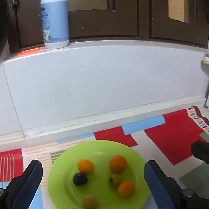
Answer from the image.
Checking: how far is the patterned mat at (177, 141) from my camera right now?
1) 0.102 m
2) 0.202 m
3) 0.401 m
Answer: 3
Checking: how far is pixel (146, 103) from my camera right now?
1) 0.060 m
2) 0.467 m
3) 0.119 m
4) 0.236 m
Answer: 2
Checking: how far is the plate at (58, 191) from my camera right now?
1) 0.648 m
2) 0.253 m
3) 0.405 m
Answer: 2
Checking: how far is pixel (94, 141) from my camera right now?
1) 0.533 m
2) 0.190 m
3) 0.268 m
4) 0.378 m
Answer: 4
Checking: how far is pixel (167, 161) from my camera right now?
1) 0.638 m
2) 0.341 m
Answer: 2
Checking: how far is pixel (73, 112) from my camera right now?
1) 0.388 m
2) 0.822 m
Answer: 1
